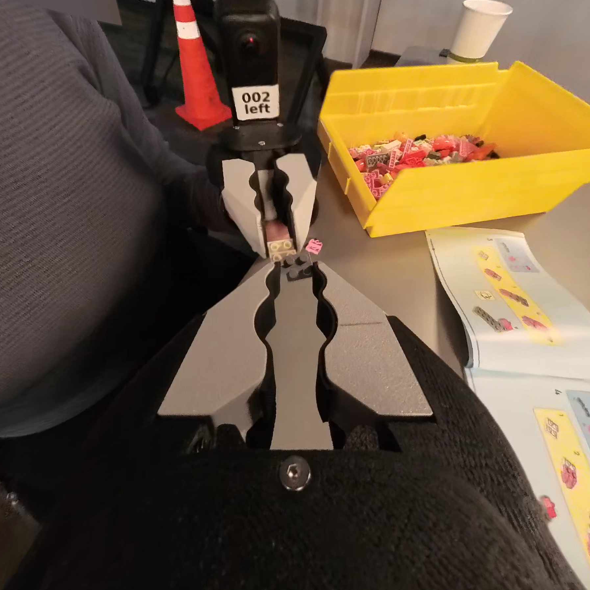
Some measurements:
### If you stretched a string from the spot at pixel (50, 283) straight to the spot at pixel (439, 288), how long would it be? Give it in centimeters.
Approx. 35.8 cm.

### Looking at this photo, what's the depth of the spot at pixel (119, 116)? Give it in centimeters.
Approx. 24.8 cm.

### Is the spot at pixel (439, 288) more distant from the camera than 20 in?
No.

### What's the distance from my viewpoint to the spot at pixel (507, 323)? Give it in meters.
Approx. 0.247 m.

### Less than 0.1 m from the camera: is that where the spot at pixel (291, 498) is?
Yes.

